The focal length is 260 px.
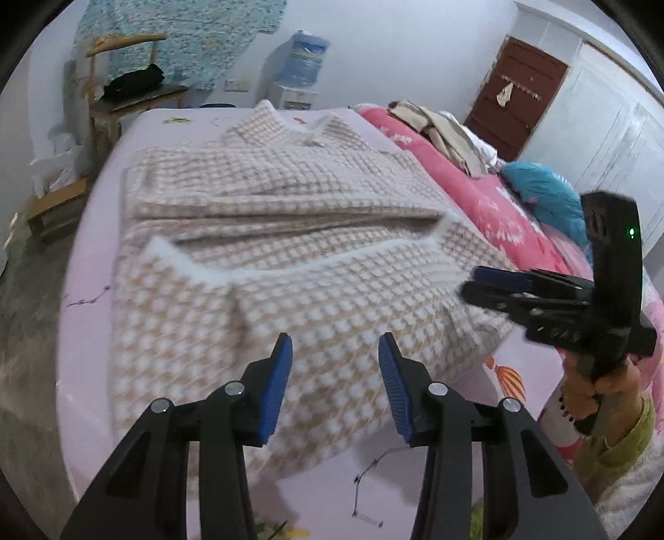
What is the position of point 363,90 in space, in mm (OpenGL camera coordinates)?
(222, 1329, -1427)

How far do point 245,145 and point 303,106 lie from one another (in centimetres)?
133.5

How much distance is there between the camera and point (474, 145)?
1.701 feet

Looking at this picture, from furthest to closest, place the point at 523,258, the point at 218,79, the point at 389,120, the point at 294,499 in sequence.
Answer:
the point at 218,79 > the point at 389,120 > the point at 523,258 > the point at 294,499

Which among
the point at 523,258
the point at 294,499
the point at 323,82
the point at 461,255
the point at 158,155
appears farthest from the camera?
the point at 323,82

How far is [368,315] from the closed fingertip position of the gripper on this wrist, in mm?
42

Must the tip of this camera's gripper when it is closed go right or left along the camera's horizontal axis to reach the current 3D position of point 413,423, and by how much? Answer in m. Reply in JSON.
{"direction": "right", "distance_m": 0.023}

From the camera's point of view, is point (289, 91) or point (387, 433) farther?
point (289, 91)

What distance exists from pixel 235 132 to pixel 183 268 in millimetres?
240

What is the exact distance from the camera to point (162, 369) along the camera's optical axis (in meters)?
0.114

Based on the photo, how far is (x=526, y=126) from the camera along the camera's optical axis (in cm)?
155.4

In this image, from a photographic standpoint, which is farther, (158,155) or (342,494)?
(158,155)

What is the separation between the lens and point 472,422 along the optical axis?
60 millimetres

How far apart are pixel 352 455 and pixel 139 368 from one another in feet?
0.451

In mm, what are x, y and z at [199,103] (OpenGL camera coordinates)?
(-778, 1046, -1096)

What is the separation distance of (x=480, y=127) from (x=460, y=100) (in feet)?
1.248

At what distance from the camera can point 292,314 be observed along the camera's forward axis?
0.152 meters

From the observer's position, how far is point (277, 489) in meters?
0.115

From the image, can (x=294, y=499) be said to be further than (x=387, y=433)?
No

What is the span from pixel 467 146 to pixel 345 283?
0.594m

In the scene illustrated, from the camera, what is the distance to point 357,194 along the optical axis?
0.262 metres

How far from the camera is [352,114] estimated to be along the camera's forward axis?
532 millimetres

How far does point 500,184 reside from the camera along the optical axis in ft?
2.245

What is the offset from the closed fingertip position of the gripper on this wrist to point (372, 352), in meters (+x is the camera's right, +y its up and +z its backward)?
(0.025, -0.009, -0.020)

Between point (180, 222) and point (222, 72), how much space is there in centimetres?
149.2

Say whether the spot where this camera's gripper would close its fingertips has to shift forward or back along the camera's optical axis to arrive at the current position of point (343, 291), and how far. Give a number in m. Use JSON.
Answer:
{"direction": "forward", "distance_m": 0.042}

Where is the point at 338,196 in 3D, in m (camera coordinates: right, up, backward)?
(0.007, 0.085, -0.250)
